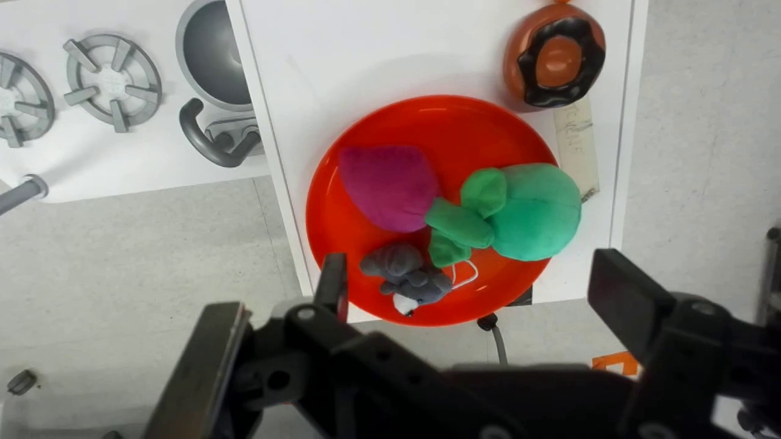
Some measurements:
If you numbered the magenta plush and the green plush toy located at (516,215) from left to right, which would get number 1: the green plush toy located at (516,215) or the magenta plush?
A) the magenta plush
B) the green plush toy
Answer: A)
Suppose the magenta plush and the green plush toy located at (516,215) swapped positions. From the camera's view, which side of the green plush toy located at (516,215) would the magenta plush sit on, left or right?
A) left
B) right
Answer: B)
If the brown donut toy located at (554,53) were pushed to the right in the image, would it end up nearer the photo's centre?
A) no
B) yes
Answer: A)
